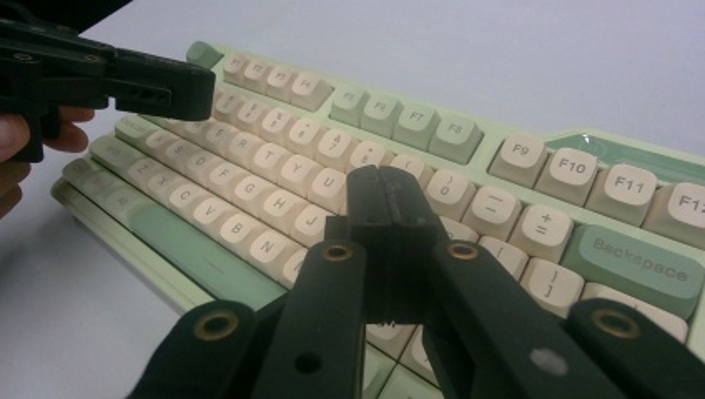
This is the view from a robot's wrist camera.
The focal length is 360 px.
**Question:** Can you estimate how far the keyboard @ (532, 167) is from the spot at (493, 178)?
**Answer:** 0.6 inches

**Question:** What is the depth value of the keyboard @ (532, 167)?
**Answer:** 5.5 inches

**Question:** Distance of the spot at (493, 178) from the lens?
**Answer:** 5.8 inches

